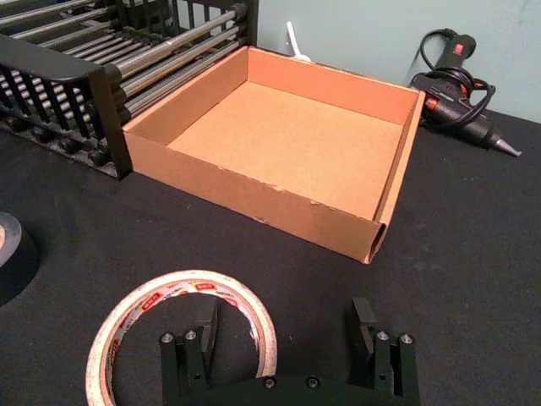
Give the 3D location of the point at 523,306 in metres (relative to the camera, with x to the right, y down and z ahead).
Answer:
(0.157, 0.062, 0.206)

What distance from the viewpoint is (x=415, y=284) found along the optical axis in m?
0.21

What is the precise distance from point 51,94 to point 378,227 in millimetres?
250

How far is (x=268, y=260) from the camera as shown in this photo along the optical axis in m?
0.22

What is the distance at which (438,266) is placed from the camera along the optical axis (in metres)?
0.22

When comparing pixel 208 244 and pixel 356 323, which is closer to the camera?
pixel 356 323

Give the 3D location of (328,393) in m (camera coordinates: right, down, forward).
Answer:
(0.019, 0.064, 0.113)

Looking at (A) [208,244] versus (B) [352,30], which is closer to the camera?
(A) [208,244]

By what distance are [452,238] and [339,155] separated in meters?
0.12

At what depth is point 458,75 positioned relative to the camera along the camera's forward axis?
0.34m

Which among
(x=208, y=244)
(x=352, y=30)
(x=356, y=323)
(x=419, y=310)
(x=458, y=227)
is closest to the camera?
(x=356, y=323)

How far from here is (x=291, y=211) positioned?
8.74 inches

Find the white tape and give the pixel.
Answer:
[182,325]

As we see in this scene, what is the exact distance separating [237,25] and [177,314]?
30.9 cm

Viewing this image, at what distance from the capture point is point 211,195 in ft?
0.81

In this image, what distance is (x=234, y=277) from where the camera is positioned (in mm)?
207

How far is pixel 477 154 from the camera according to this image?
32.5cm

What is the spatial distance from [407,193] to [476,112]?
0.12 meters
